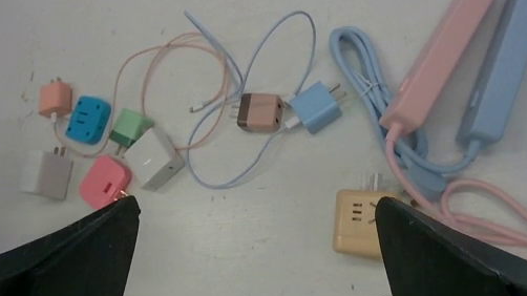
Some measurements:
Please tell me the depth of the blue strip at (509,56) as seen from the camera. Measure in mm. 369
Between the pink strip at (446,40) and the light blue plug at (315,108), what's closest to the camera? pink strip
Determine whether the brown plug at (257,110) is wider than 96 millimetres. nope
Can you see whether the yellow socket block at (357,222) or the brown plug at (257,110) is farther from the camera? brown plug
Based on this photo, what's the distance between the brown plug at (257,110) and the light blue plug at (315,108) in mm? 66
